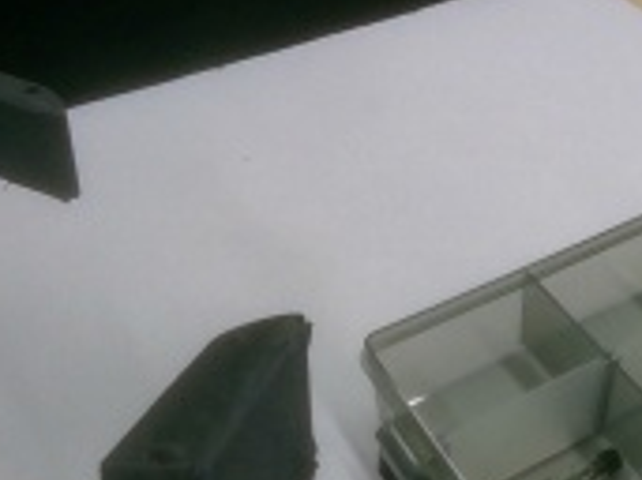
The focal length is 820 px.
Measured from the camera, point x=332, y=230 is 37.4 centimeters away.
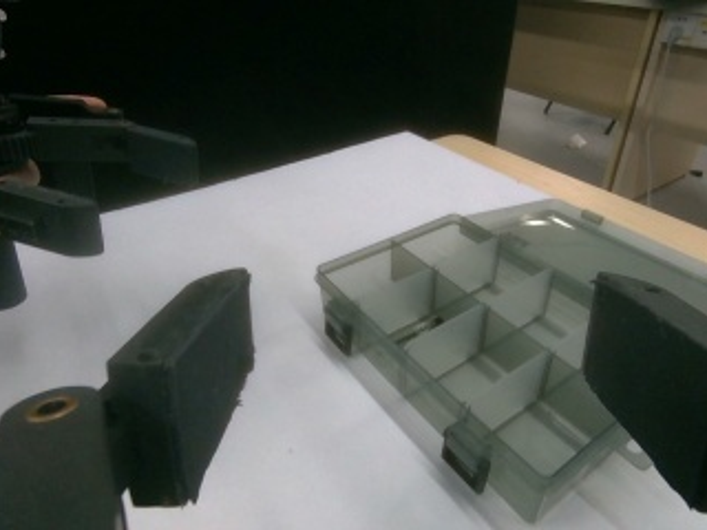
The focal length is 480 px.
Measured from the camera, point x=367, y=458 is 25.4 centimeters away.
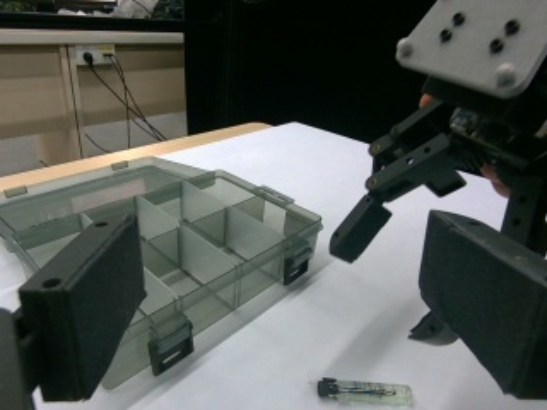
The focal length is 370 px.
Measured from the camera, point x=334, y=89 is 101.3 centimeters away.
